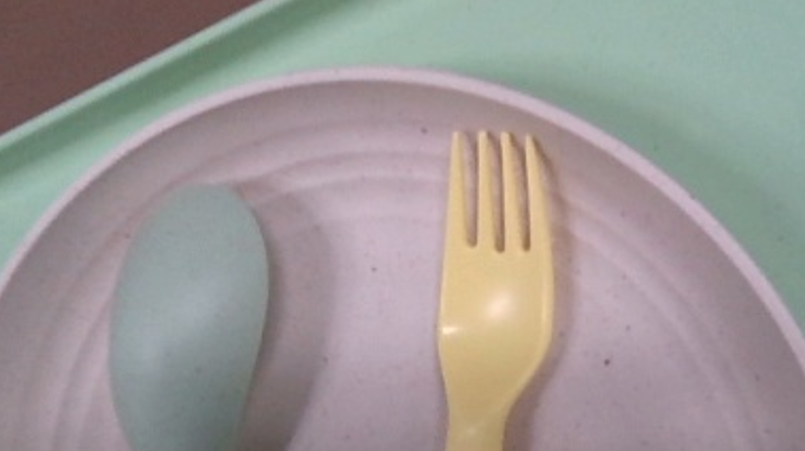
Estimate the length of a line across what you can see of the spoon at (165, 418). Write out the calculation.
True size ~ 2.5 cm
Endpoints: (117, 412), (239, 429)
Size in pixels = sqrt((239 - 117)**2 + (429 - 412)**2) = 123 px
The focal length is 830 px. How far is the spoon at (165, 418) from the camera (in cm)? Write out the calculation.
Depth = focal length * true size / size in pixels = 830 * 2.5 / 123 = 16.9 cm
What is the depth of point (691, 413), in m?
0.170
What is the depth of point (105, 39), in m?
0.207
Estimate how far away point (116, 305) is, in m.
0.174
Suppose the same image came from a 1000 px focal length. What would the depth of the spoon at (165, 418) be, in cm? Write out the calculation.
Depth = focal length * true size / size in pixels = 1000 * 2.5 / 123 = 20.3 cm
